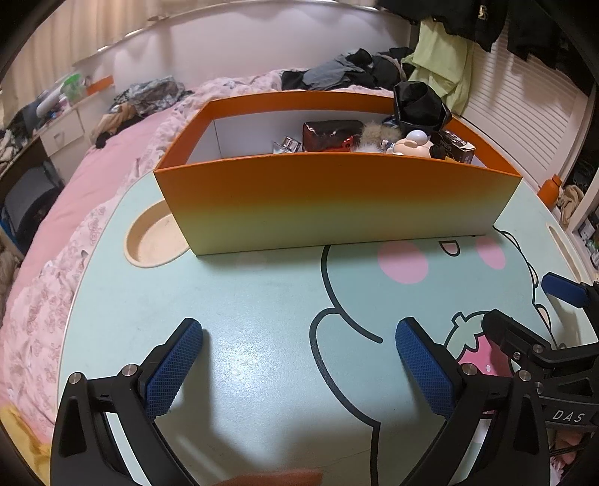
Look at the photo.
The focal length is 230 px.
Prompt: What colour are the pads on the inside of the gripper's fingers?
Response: The pads are blue.

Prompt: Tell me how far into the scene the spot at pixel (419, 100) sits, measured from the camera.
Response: around 12.0 centimeters

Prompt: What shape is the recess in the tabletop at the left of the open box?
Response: Rounded, like an oval

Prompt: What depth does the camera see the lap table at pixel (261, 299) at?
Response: around 12.3 centimeters

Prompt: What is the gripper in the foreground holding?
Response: The gripper isn't holding anything.

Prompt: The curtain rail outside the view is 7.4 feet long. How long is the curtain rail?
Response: 7.4 feet

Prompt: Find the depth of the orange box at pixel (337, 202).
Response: around 11.2 centimeters

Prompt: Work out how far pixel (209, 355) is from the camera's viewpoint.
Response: around 10.2 centimeters

